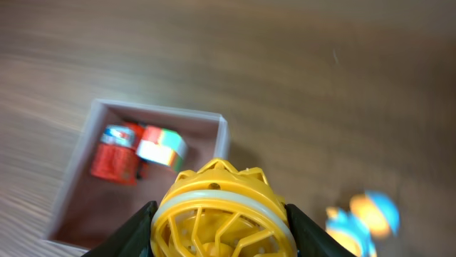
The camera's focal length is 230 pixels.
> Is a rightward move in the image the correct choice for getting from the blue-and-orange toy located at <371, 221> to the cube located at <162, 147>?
no
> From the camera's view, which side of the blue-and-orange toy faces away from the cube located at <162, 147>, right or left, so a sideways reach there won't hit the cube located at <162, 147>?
right
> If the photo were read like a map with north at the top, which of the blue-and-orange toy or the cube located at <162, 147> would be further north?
the cube
